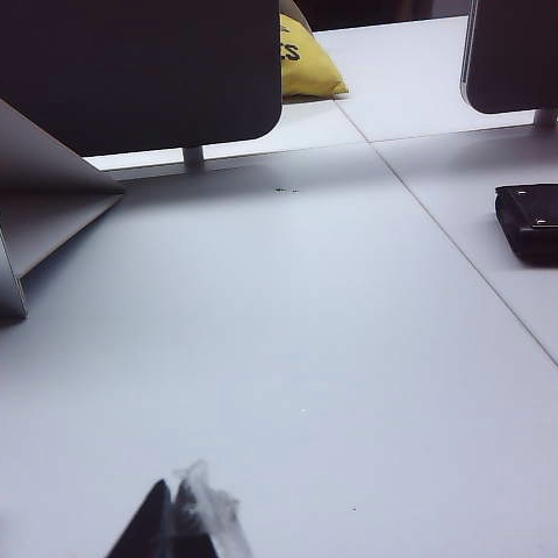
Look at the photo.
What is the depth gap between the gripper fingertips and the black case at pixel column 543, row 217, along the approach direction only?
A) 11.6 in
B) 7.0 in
A
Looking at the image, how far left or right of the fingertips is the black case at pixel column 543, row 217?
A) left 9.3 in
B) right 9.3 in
B
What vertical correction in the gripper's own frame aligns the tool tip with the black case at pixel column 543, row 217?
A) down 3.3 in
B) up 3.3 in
A
